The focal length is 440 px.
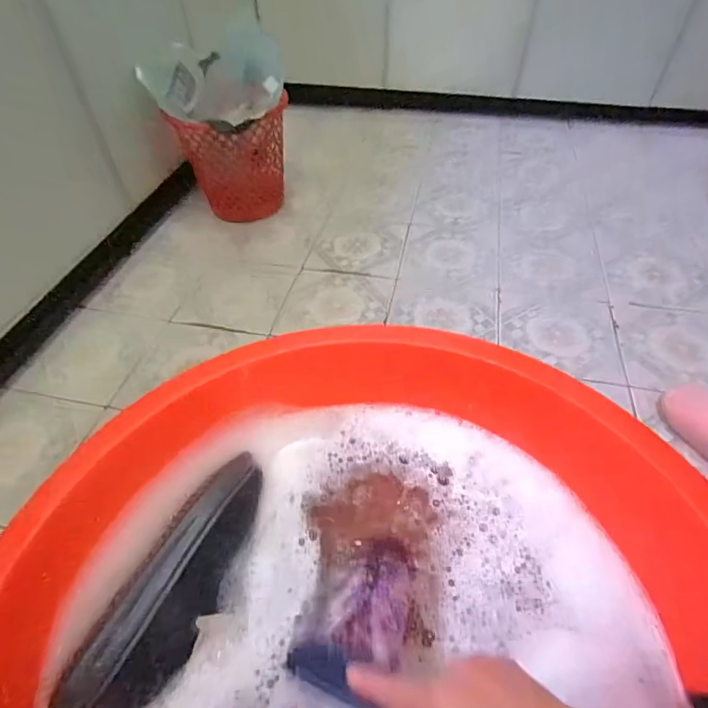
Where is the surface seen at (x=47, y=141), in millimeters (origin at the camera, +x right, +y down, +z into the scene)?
(-524, -364, 760)

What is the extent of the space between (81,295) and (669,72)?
158.8 cm

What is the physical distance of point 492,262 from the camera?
0.942 meters

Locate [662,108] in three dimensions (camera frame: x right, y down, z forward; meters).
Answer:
(0.881, -0.701, 1.268)

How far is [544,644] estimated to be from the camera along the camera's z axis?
1.441 feet

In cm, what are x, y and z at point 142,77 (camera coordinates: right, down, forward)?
(-41.0, -53.7, 86.0)

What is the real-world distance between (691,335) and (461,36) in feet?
3.531

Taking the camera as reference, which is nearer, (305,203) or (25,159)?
(25,159)

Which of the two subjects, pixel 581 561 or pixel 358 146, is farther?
pixel 358 146

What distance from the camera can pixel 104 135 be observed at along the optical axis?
0.845m

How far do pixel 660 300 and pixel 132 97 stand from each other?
3.511 feet

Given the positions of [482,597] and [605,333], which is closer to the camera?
[482,597]

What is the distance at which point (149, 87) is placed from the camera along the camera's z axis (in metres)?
0.880

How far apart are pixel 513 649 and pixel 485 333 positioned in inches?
19.35

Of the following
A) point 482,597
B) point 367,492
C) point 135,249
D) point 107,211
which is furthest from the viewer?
point 135,249

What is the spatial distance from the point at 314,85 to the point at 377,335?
3.515 ft

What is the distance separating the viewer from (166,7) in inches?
34.51

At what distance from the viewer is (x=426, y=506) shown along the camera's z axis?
536mm

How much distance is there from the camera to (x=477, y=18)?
1.264 m

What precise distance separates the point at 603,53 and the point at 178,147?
1.195 metres

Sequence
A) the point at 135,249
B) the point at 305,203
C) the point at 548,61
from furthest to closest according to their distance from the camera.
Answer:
the point at 548,61
the point at 305,203
the point at 135,249

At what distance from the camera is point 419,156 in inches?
50.81

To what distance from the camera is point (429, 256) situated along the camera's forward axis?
0.957m
